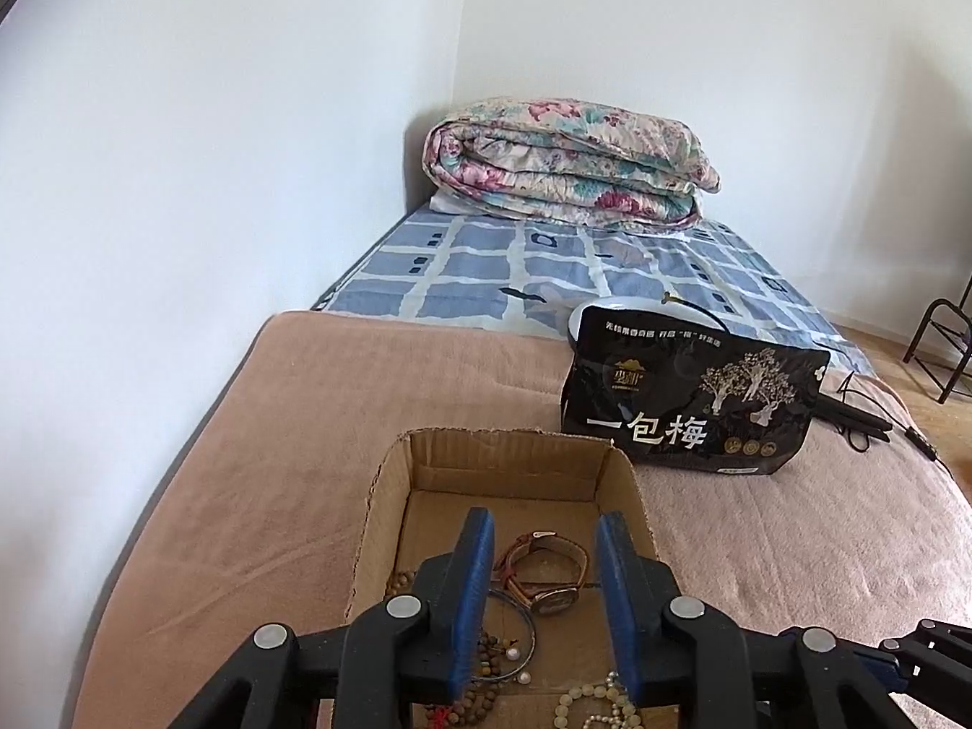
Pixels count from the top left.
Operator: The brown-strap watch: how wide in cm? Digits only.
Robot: 5.7
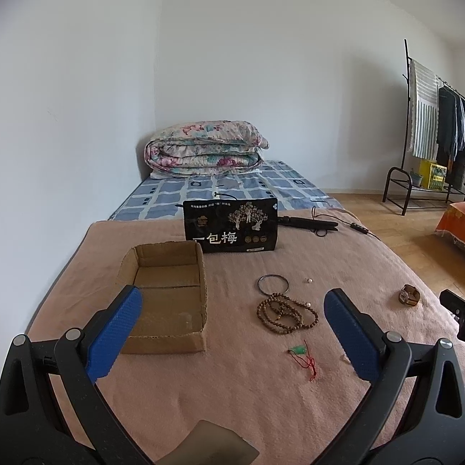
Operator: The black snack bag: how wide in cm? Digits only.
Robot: 13.4
